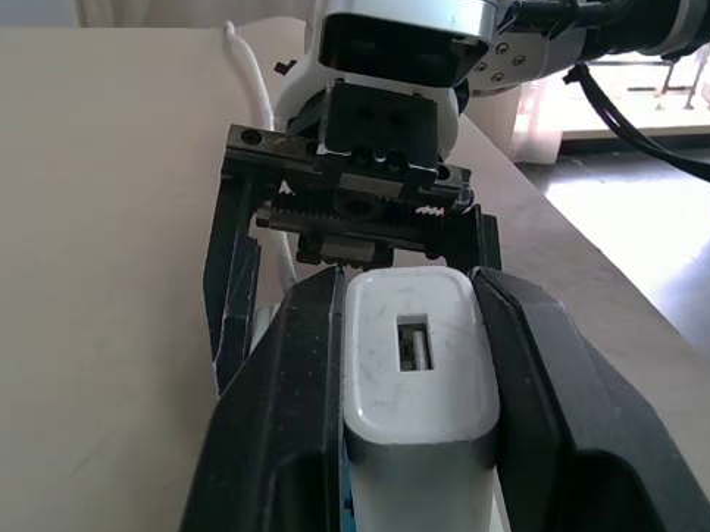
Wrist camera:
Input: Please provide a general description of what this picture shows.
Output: The picture shows a robotic gripper with black jaws holding a white charger with a USB port above a pale surface, with a white cable behind it and a brightly lit floor area to the right.
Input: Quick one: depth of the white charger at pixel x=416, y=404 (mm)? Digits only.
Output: 77
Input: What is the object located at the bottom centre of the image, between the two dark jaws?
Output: A white USB charger
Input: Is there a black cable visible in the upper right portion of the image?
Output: Yes, a black cable hangs in the upper right portion of the image.
